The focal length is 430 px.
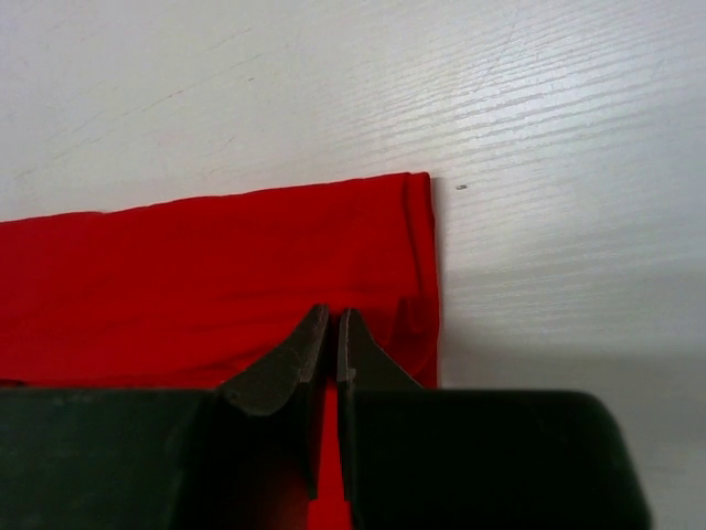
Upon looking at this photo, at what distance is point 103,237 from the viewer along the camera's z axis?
269mm

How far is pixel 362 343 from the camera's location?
10.6 cm

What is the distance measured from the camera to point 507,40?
0.508 feet

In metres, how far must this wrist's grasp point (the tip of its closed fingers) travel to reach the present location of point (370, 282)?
0.037

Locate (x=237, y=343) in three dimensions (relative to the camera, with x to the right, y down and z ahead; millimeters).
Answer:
(-59, 37, 221)

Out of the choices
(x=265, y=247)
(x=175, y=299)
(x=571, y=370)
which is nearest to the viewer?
(x=571, y=370)

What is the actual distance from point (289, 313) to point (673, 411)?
0.152 meters

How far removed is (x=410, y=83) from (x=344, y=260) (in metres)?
0.078

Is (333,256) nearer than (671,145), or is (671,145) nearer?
(671,145)

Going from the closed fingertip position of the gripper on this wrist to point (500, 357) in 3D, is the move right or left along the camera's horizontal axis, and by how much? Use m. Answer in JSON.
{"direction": "right", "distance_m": 0.064}

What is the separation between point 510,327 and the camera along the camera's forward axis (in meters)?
0.167

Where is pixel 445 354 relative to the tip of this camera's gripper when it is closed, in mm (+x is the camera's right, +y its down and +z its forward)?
(45, 19, 33)

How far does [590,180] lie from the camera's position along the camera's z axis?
0.484ft

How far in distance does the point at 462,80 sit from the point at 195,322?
0.176m

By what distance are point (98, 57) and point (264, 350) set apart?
0.224 m

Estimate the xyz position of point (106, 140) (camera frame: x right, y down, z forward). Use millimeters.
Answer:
(-163, -86, 283)

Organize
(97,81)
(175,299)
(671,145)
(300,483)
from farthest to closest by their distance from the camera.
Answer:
(97,81), (175,299), (671,145), (300,483)

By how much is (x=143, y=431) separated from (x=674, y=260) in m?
0.161

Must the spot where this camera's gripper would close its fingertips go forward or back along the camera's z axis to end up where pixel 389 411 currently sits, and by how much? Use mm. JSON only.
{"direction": "back", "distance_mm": 116}

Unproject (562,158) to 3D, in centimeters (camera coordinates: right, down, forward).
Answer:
(7.3, -4.0, 15.1)

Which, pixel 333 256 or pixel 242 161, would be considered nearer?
pixel 333 256

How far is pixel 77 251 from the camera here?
28.5cm

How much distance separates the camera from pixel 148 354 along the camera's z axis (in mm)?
255

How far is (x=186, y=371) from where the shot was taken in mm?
241

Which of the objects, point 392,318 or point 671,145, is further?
point 392,318

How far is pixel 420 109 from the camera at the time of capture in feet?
0.571

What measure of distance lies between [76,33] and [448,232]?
288mm
